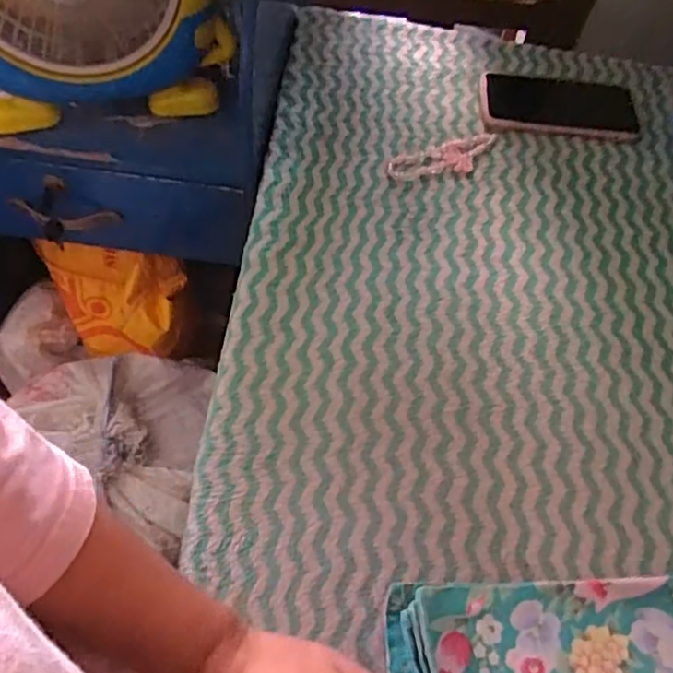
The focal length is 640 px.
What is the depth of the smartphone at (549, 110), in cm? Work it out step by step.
Opposite edges: (479, 101), (636, 114)
Physical size across the line of sight ≈ 16.8 cm
Size in pixels = √((636 − 479)² + (114 − 101)²) = 158 px
Distance from the camera = focal length × physical size ÷ size in pixels = 640 × 16.8 ÷ 158 = 68.1 cm
